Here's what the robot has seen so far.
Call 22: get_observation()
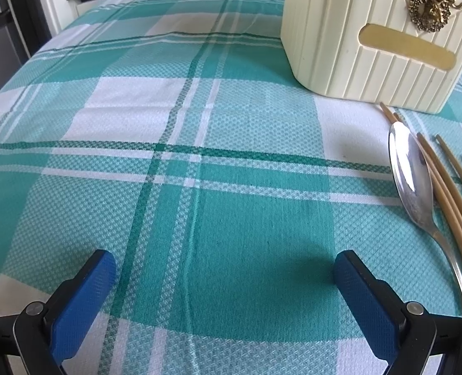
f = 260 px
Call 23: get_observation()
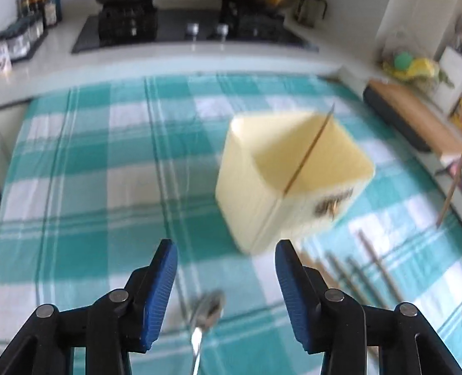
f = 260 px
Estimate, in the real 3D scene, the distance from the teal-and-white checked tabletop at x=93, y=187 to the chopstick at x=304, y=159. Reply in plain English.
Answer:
That's roughly 30.1 cm.
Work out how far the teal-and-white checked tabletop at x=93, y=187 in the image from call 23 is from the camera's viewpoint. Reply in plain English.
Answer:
I'd estimate 33.9 cm.
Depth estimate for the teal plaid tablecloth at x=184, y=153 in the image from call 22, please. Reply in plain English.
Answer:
I'd say 14.5 cm.
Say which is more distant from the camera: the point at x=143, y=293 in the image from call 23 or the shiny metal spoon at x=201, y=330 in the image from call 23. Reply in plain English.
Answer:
I'd go with the shiny metal spoon at x=201, y=330 in the image from call 23.
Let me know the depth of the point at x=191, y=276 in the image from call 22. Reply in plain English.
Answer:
10.7 cm from the camera.
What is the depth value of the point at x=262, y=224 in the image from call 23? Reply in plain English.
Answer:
The depth is 26.4 cm.
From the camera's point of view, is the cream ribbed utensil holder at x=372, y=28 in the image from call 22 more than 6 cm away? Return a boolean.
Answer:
True
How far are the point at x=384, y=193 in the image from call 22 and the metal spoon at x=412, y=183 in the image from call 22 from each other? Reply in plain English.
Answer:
I'd say 1.9 cm.
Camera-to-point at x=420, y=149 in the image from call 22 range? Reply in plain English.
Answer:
About 12.7 cm.
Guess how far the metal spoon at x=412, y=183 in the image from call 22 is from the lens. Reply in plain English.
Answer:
It's roughly 12.1 cm from the lens.
